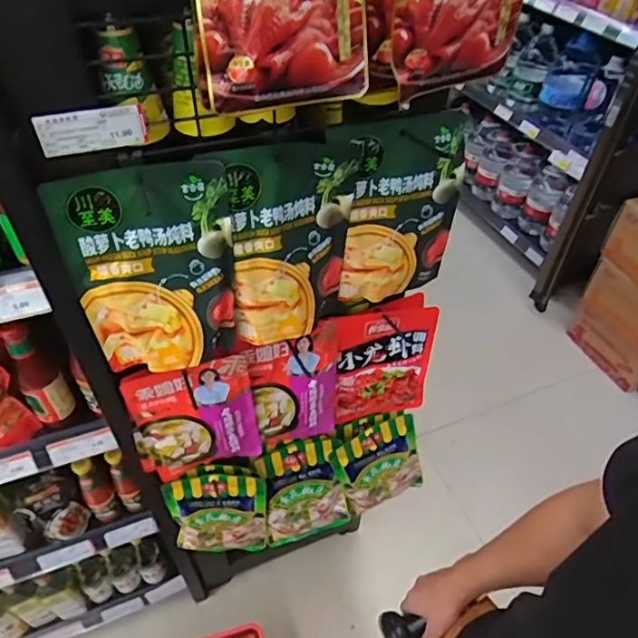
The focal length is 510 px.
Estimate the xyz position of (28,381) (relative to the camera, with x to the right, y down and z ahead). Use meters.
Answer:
(-0.400, 0.086, 0.709)

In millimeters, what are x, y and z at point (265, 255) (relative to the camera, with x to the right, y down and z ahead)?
(-65, -76, 615)

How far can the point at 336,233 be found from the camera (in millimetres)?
660

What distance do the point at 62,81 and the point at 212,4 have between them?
0.148 m

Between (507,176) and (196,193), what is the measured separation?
191.7cm

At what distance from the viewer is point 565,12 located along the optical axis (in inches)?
65.52

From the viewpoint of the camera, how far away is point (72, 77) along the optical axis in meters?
0.440

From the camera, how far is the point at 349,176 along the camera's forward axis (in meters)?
0.595

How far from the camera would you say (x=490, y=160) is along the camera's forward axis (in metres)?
2.280

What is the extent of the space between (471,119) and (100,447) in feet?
6.743

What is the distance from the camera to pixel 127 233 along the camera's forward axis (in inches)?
21.76

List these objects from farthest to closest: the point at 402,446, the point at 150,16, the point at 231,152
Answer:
the point at 402,446
the point at 231,152
the point at 150,16

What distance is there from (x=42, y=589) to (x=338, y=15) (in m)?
1.175

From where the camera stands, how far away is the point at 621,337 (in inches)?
66.51

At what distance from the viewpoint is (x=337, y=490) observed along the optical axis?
1.039 metres

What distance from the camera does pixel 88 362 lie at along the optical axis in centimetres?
63.7

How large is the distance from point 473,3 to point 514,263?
1846mm

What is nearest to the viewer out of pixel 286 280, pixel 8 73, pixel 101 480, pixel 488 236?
pixel 8 73

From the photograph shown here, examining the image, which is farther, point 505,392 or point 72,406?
point 505,392

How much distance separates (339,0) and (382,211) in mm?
264

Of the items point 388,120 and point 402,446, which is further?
point 402,446

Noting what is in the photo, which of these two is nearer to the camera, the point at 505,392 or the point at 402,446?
the point at 402,446

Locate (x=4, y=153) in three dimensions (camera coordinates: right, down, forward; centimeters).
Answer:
(-27.4, -14.5, 44.9)
